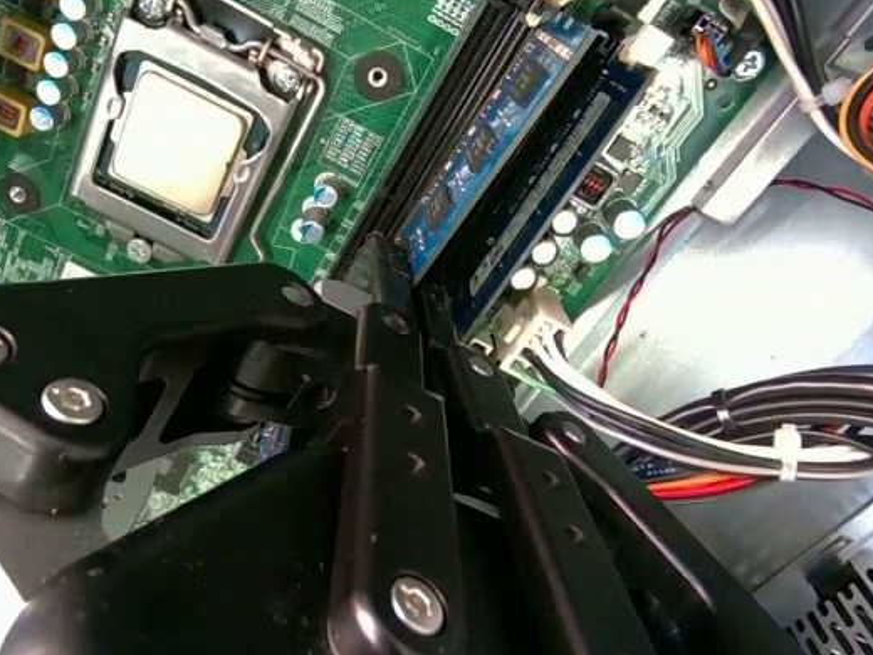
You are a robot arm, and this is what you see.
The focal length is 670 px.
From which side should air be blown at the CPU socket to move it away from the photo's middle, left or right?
right
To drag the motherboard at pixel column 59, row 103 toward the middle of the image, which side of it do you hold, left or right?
right
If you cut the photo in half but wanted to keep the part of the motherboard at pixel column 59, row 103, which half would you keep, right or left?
left
